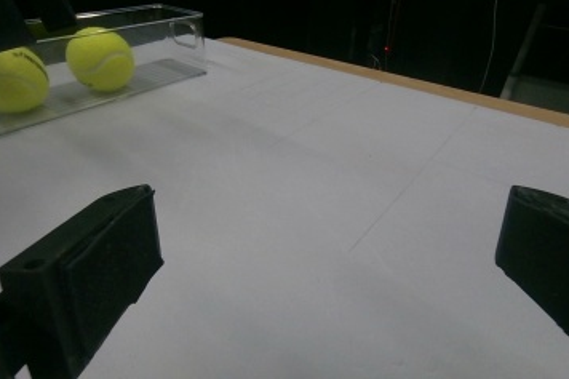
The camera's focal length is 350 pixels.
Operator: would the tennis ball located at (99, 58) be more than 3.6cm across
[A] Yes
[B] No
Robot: A
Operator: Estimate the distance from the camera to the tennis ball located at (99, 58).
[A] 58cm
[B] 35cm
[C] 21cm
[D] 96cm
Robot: B
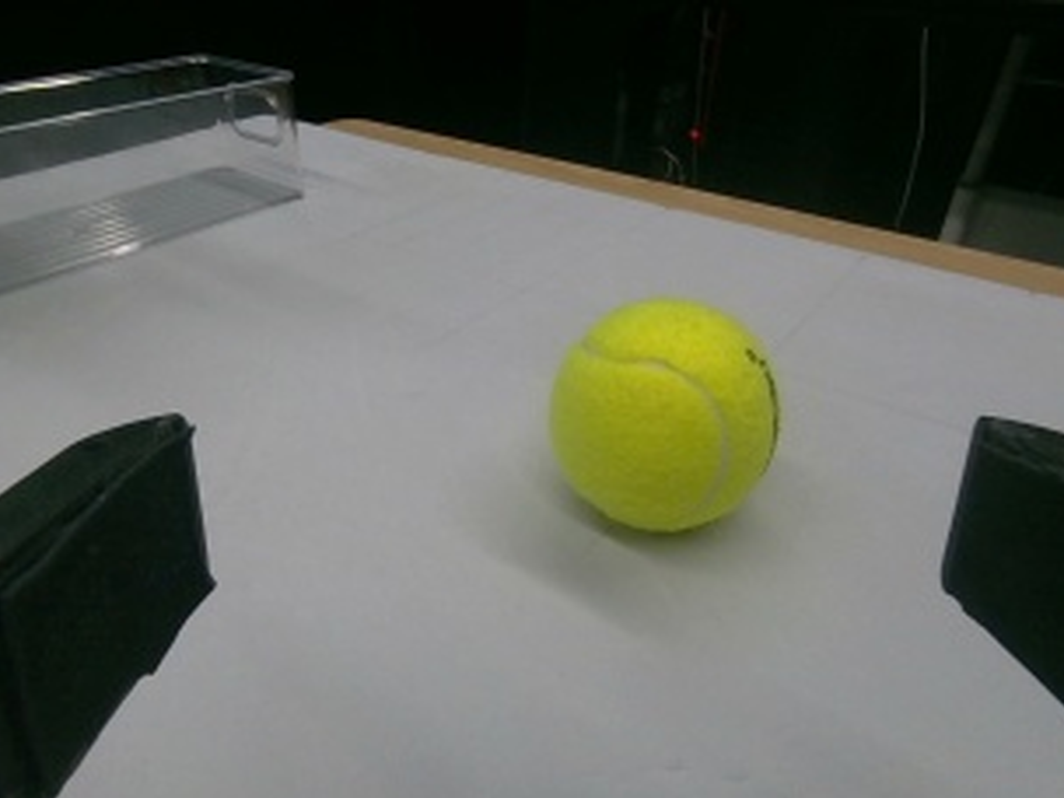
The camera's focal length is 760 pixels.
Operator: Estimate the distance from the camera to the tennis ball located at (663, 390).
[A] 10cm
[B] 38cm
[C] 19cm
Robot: C
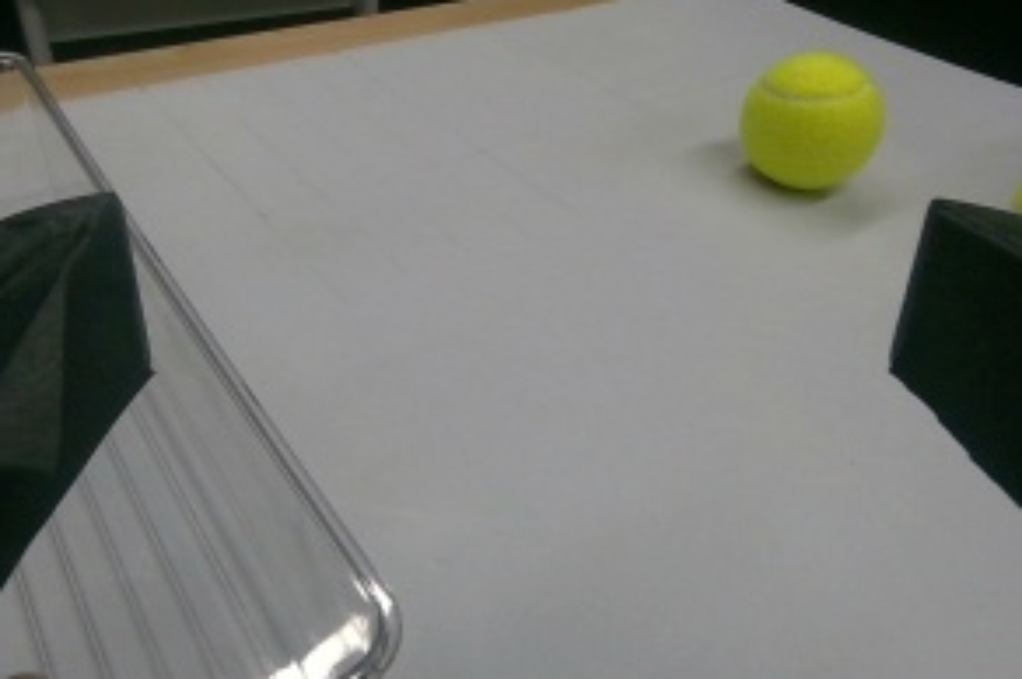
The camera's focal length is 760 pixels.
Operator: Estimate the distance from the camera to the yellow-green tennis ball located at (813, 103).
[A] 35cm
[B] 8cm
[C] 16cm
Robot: A
